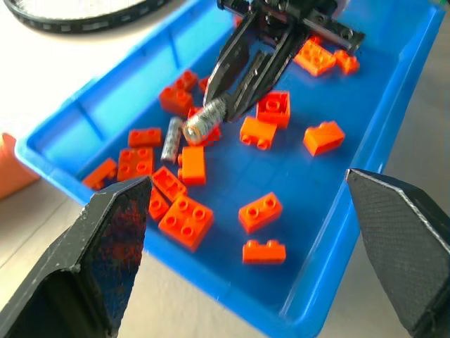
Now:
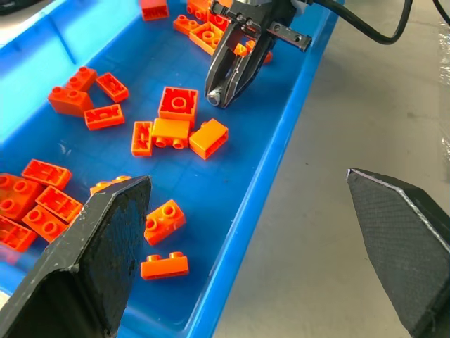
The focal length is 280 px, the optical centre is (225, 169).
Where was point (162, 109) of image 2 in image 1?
[260, 110]
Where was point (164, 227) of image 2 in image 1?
[264, 217]
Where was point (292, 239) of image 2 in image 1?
hidden
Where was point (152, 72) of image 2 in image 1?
hidden
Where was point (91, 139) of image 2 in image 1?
hidden
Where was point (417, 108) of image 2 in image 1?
out of view
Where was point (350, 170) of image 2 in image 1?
on the gripper
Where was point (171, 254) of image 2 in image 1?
[269, 242]
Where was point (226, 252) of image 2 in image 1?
[337, 240]
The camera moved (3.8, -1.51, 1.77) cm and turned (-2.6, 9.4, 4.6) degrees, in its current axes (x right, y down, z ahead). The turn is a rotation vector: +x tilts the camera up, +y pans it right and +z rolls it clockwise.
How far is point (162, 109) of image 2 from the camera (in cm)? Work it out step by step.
Match in image 1: (260, 110)
Lens distortion: small
Corrected for the turn = (260, 110) rotated by (2.6, -9.4, -4.6) degrees = (209, 96)
Parallax in x = 209 - 162 = 47 px
Pixels from centre = 209 - 225 = -16 px
Depth = (focal length * move right - pixels from centre * move ahead) / parallax = (280 * 3.8 - (-16) * 1.77) / 47 = (1064 - (-28.32)) / 47 = 1092.32 / 47 = 23.2 cm
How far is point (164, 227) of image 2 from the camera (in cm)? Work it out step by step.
Match in image 1: (264, 217)
Lens distortion: small
Corrected for the turn = (264, 217) rotated by (2.6, -9.4, -4.6) degrees = (221, 202)
Parallax in x = 221 - 164 = 57 px
Pixels from centre = 221 - 225 = -4 px
Depth = (focal length * move right - pixels from centre * move ahead) / parallax = (280 * 3.8 - (-4) * 1.77) / 57 = (1064 - (-7.08)) / 57 = 1071.08 / 57 = 18.8 cm
